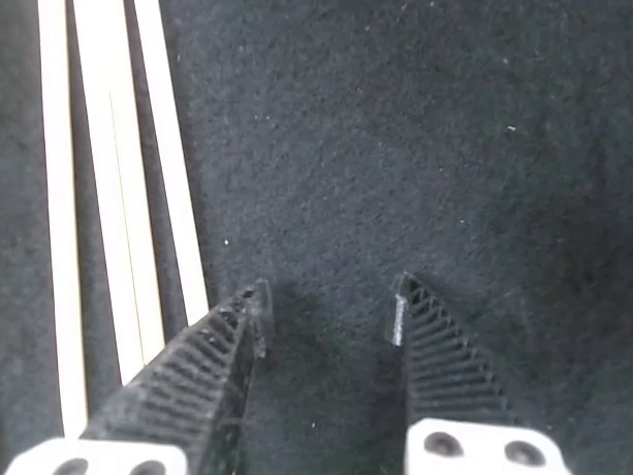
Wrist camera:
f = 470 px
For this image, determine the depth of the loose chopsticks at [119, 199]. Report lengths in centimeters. The camera is 13 centimeters from the loose chopsticks at [119, 199].
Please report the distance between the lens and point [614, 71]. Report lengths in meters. Roughly 0.14 meters.
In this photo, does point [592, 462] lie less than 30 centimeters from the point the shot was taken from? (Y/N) Y
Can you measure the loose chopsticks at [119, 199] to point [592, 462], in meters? I get 0.16 meters.
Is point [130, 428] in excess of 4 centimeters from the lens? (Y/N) Y
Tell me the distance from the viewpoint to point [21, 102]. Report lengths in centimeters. It's about 13 centimeters away.
